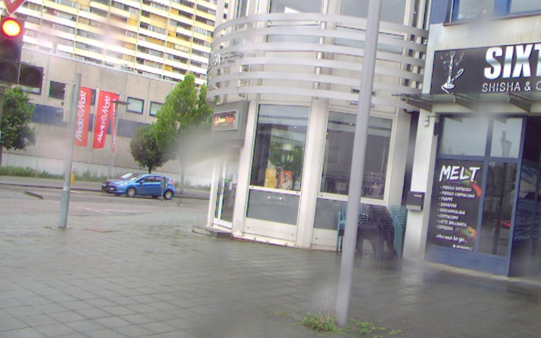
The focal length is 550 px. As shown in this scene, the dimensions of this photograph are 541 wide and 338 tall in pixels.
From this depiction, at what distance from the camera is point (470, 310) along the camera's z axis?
6.78 metres

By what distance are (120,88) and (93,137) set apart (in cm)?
909

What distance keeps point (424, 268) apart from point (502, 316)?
13.9ft

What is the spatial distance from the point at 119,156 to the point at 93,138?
7.84 metres

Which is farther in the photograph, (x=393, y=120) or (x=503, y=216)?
(x=393, y=120)

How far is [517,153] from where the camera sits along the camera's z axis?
10147mm

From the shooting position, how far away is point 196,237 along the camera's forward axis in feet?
43.4

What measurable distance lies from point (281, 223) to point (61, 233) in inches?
184

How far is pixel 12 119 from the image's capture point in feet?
156

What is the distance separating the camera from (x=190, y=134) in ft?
146

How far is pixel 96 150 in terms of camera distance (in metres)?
57.9

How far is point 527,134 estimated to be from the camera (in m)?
10.2

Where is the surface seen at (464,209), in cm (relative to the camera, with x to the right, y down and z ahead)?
(398, 79, 1084)

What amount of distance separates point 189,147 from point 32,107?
46.4 feet

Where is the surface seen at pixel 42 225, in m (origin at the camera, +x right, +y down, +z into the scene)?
(-5.12, 1.26, 13.29)

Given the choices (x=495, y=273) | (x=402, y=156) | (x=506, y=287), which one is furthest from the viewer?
(x=402, y=156)

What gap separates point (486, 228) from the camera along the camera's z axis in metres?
10.3

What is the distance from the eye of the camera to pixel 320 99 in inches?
492

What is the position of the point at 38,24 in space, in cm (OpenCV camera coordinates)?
(-303, -184, 793)

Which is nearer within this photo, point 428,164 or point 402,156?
point 428,164

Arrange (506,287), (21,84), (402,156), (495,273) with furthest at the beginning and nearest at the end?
(402,156)
(495,273)
(506,287)
(21,84)

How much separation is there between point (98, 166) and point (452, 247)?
169 ft

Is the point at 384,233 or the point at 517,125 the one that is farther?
the point at 384,233
